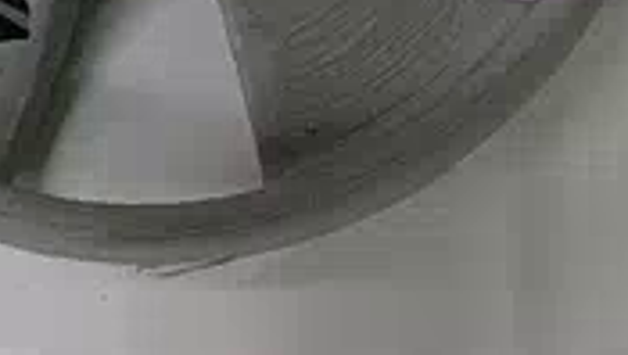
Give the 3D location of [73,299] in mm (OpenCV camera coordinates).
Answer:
(-76, 39, 251)

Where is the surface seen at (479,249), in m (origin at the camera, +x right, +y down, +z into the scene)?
(0.052, 0.023, 0.240)

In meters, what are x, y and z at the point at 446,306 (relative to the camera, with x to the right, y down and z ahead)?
(0.042, 0.040, 0.239)

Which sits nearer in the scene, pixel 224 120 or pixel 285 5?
pixel 285 5

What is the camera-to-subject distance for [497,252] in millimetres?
239

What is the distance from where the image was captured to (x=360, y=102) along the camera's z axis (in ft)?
0.75

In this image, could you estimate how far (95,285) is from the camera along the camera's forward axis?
250 millimetres

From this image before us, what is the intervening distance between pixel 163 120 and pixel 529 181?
118 millimetres

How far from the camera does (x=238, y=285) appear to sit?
24.6cm

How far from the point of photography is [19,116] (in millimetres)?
243

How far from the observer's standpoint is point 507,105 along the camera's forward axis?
0.664 feet

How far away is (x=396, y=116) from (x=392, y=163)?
0.090 ft

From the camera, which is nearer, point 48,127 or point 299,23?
point 299,23

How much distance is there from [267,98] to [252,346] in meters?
0.08

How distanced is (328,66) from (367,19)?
1.8 cm

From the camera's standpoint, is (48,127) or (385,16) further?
(48,127)

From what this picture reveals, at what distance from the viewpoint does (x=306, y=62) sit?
0.23m

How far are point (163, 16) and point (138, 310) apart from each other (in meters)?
0.10

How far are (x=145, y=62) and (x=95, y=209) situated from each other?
0.220ft

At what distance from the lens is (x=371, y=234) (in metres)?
0.24

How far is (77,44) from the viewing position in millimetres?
257
